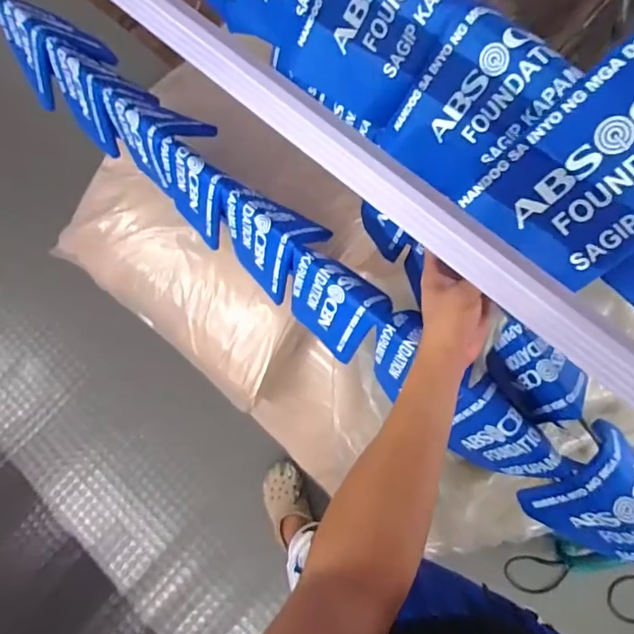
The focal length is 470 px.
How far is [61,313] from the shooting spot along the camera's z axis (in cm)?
154.1

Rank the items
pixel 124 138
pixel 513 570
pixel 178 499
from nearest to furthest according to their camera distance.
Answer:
pixel 124 138, pixel 513 570, pixel 178 499

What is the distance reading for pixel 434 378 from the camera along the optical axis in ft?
1.459

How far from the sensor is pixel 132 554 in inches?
52.88

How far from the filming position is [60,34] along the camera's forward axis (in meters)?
0.829

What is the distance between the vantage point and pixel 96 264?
47.13 inches

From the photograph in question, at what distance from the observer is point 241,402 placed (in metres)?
1.082

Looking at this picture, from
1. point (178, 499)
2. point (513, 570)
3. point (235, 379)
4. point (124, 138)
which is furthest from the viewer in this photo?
point (178, 499)

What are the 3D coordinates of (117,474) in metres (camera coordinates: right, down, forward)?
(-0.569, 0.451, 1.379)

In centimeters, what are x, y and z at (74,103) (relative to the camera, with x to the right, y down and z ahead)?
(-45.0, -39.7, 88.0)

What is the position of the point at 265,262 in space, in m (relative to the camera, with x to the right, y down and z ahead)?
(-0.084, -0.090, 0.774)

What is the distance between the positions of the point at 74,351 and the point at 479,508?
124.3 cm

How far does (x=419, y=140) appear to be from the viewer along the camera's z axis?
55.9 centimetres

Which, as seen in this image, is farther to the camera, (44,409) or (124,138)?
(44,409)

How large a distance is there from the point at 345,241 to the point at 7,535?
1.396 m

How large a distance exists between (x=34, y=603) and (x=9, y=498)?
31.7 centimetres

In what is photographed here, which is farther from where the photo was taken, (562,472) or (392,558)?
(562,472)

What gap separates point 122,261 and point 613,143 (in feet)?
3.432

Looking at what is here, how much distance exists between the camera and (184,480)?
1.369 m

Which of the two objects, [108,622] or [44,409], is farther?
[44,409]

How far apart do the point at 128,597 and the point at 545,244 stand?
1.416 metres

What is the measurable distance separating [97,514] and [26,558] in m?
0.224

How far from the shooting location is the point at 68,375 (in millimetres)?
1479
